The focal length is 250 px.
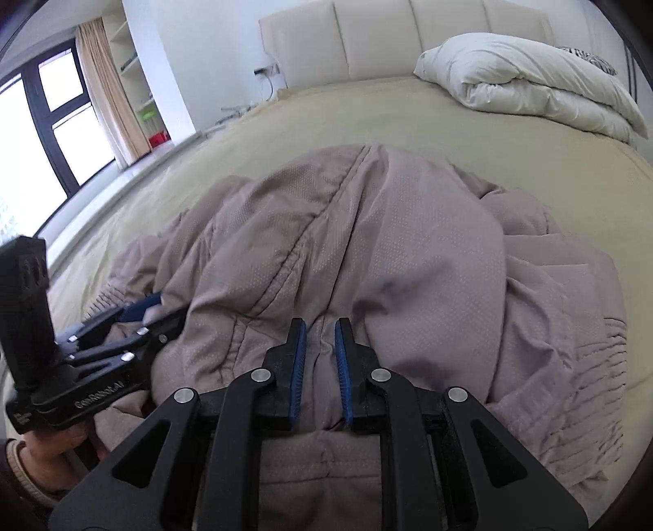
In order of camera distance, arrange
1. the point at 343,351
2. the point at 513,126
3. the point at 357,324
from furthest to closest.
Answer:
the point at 513,126, the point at 357,324, the point at 343,351

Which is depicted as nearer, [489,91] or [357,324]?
[357,324]

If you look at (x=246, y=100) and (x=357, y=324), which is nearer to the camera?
(x=357, y=324)

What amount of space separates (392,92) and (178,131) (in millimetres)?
1788

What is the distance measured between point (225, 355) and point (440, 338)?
0.324 feet

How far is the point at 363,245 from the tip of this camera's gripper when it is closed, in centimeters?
5.6

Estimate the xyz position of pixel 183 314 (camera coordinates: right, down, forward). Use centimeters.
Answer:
(-9.0, 2.8, 15.2)

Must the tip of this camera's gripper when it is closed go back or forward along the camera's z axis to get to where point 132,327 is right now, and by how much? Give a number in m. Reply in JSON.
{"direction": "forward", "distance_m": 0.035}

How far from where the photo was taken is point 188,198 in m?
0.43

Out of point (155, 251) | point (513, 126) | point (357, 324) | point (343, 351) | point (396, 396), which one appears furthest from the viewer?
point (513, 126)

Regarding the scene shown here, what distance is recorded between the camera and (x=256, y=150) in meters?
0.54

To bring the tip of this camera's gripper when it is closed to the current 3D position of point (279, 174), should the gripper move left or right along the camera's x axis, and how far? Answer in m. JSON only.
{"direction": "left", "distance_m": 0.028}

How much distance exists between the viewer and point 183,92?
141.8cm

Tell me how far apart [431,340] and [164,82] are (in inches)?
92.66

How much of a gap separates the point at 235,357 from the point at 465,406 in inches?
3.97

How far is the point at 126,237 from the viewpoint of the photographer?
15.61 inches

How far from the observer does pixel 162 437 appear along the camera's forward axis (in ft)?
0.17

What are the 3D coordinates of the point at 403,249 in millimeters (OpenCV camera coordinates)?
(40, -11, 119)

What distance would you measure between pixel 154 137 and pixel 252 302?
8.588 feet

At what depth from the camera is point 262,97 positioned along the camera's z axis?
170.3 centimetres

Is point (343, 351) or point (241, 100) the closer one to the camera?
point (343, 351)

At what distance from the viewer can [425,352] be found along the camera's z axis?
0.312 ft

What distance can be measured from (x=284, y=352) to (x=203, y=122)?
220.1 cm

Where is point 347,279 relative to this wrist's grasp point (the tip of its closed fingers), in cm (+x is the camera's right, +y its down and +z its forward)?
(1.3, -3.3, 0.2)

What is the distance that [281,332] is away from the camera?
125 mm

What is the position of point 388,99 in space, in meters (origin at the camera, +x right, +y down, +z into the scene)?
(0.233, -0.594, 0.714)

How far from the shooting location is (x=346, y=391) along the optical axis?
0.07 metres
